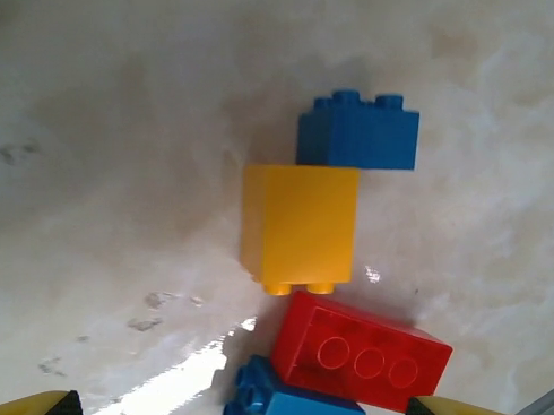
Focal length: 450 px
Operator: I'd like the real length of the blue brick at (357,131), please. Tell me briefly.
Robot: Around 4.2 cm, longest side.
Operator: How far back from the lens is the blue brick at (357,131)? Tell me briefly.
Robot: 14.1 cm from the camera.
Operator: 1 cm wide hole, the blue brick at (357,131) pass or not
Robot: no
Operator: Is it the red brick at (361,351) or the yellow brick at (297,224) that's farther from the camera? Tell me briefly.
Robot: The red brick, it's more distant.
